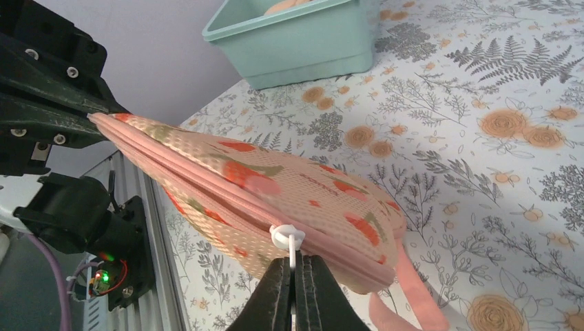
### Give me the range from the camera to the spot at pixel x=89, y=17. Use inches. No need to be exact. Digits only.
21

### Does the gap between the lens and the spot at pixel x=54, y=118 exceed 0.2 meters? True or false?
False

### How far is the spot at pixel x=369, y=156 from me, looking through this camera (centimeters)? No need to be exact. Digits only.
39

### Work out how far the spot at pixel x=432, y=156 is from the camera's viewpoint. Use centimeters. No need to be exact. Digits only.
36

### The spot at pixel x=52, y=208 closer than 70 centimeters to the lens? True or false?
True

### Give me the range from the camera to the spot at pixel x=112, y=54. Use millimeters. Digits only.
578

